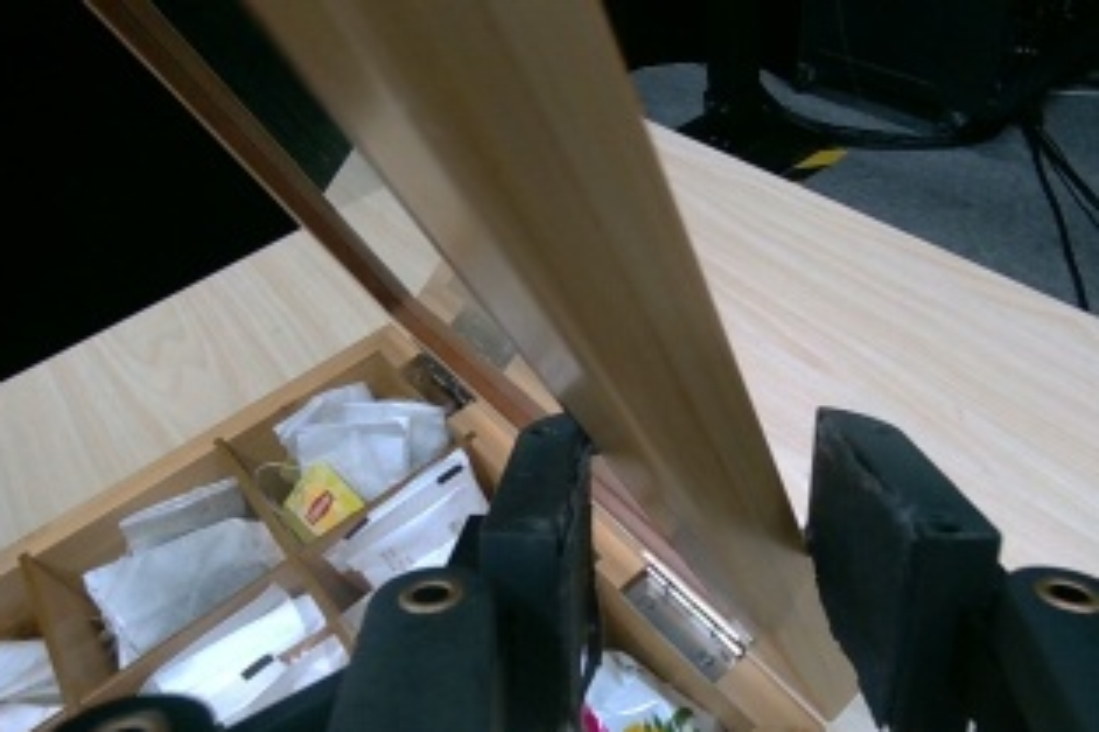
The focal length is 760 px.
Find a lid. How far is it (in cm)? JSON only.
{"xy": [474, 96], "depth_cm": 4.9}
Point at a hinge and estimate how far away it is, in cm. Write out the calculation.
Position in the image: (701, 635)
Endpoints: (638, 578), (732, 663)
Size in the image = √((732 - 638)² + (663 - 578)²) = 127 px
Physical size ≈ 3.6 cm
Distance = focal length × physical size / size in the image = 760 × 3.6 / 127 = 21.5 cm
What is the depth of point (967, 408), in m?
0.347
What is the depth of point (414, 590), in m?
0.070
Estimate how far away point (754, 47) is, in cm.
152.3
